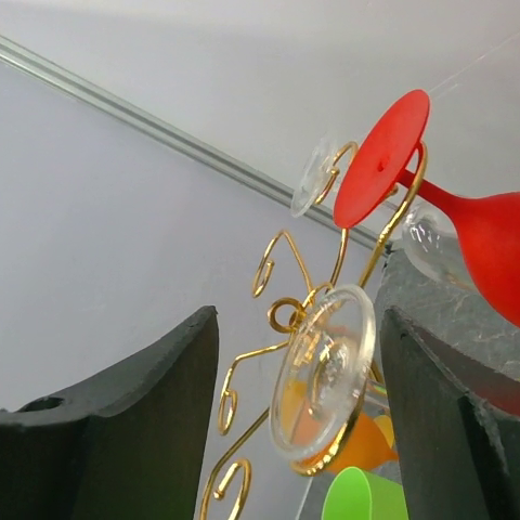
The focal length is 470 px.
Along the gripper's forward direction, how far do the fingertips have left to the green cup seen at <372, 490> (centimetres)? Answer: 2.3 cm
Which way, and how far, should the hand shift sideways to be centered on the green cup seen at <372, 490> (centimetres)? Answer: Right: 6.2 cm
